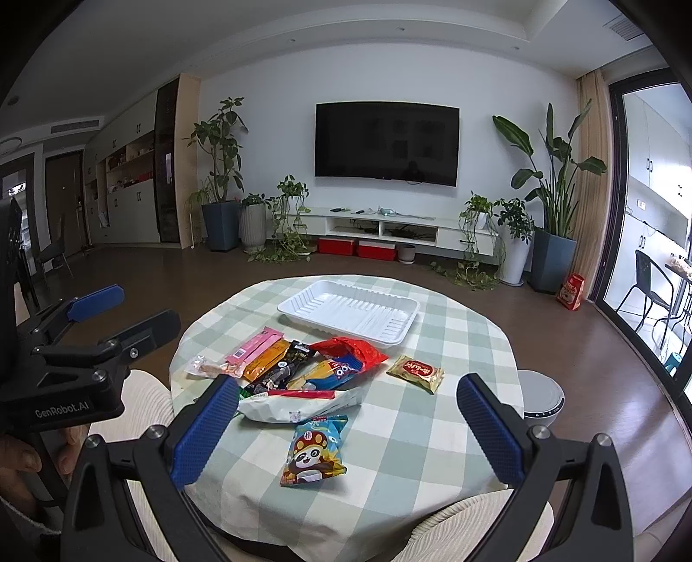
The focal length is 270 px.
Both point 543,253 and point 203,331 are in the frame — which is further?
point 543,253

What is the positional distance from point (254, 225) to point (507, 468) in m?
2.72

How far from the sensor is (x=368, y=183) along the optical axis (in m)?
2.35

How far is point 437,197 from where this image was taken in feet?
7.35

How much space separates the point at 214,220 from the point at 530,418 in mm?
2960

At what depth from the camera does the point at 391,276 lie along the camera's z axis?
2.11 meters

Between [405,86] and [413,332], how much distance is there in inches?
97.79

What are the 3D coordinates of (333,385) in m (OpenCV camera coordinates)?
(-0.020, 0.126, 0.379)

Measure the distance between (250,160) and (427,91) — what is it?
6.500 ft

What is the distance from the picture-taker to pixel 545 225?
1.81 meters

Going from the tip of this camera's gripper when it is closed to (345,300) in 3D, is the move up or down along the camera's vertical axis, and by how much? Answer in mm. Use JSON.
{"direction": "up", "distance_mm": 36}

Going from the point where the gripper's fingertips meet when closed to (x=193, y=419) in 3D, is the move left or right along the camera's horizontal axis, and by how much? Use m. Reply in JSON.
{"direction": "left", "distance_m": 0.054}

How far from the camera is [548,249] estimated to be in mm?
1746

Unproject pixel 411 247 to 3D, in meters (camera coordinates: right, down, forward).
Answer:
(0.593, -0.485, 2.359)

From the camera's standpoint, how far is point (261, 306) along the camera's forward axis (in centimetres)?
63.2

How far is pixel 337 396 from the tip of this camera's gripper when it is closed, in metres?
0.23

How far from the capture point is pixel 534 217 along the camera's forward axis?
195.5 cm

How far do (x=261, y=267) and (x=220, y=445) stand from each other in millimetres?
2097

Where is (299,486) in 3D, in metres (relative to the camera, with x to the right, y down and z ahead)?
(-0.055, 0.214, 0.247)

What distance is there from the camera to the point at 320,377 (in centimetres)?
37.5

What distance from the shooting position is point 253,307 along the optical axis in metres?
0.62

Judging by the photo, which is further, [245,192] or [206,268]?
[245,192]

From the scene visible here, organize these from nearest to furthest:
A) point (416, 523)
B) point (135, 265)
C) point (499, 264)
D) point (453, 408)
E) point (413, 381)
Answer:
point (416, 523) → point (453, 408) → point (413, 381) → point (499, 264) → point (135, 265)

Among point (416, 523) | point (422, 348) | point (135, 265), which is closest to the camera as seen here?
point (416, 523)

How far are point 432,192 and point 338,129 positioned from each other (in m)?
1.08

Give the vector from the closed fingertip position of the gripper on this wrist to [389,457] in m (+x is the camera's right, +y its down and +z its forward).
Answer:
(0.051, 0.160, 0.158)

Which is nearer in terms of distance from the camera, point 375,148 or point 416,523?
point 416,523
